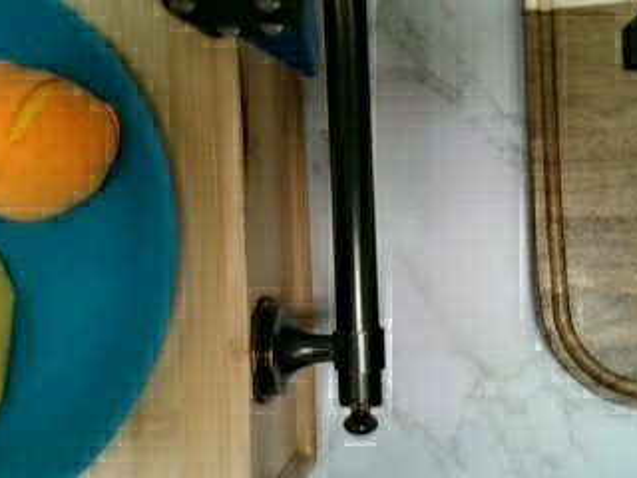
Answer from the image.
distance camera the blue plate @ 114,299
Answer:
26.4 cm from the camera.
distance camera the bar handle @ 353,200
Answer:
29.0 cm from the camera.
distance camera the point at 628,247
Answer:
33.2 cm from the camera.
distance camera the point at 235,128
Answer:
26.1 cm from the camera.
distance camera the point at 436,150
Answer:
37.1 cm from the camera.
